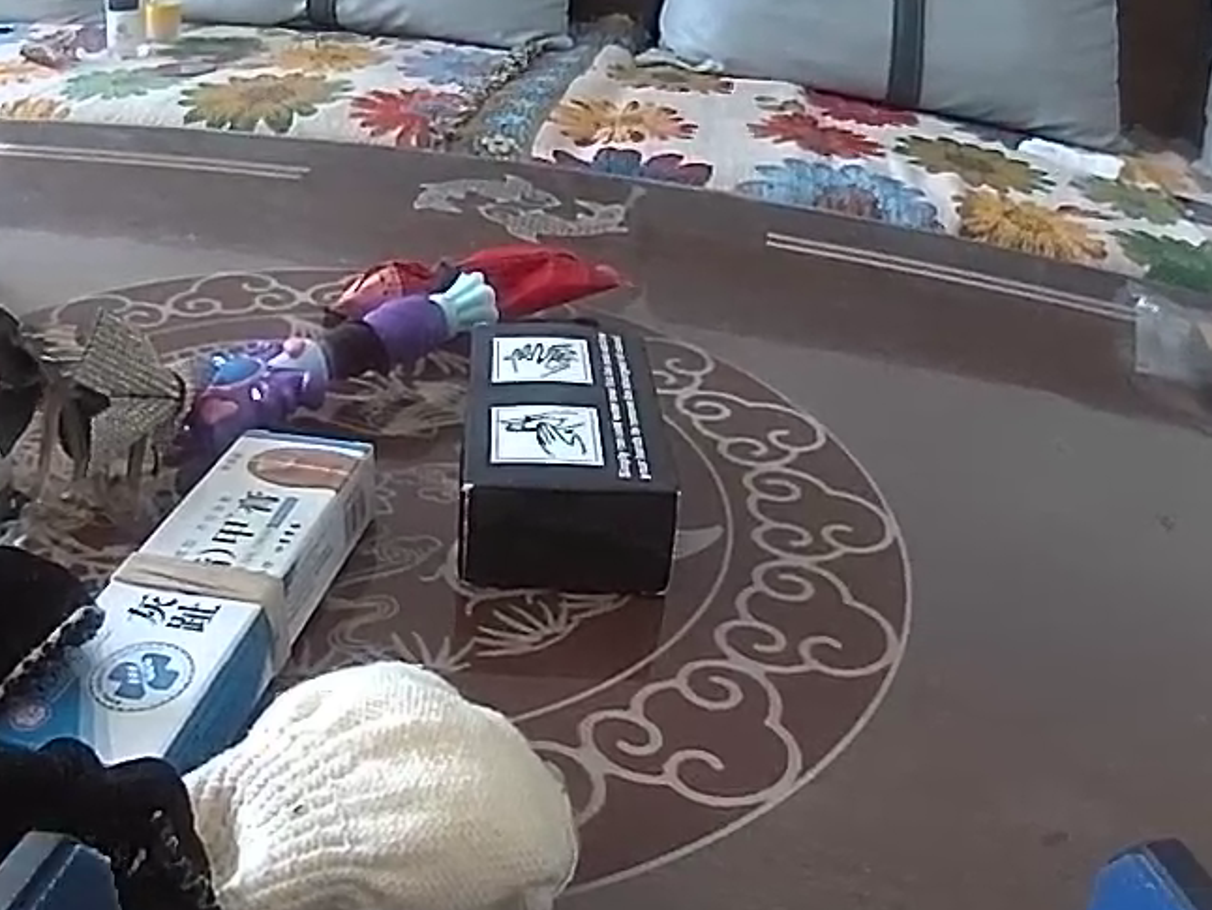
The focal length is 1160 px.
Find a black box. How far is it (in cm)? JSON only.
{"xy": [571, 498], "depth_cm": 29.9}
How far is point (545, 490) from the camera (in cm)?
29.8
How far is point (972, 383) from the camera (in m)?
0.456
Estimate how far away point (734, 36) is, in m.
1.222
